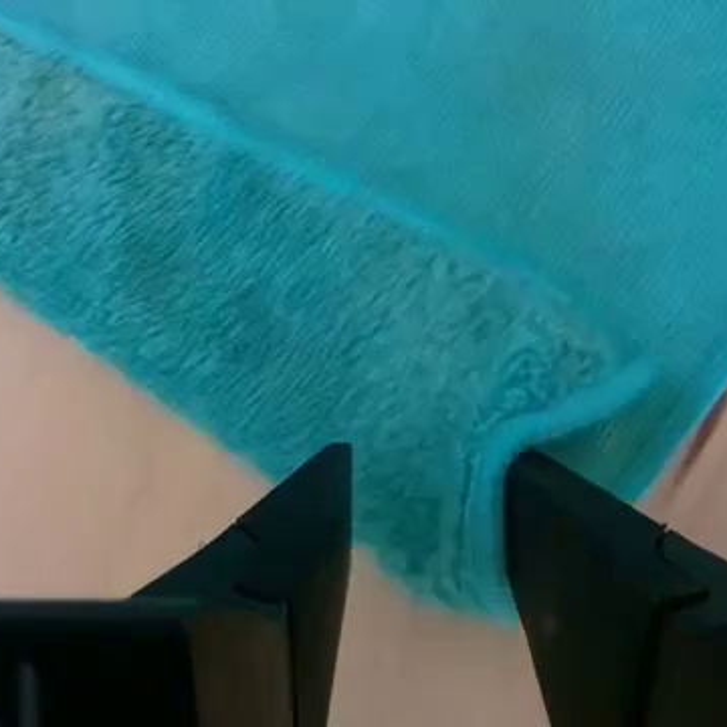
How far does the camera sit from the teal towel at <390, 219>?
I'd say 12.9cm.
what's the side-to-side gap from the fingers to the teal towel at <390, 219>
0.5cm left or so.
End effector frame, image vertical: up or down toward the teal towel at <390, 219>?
Up, in the camera frame.
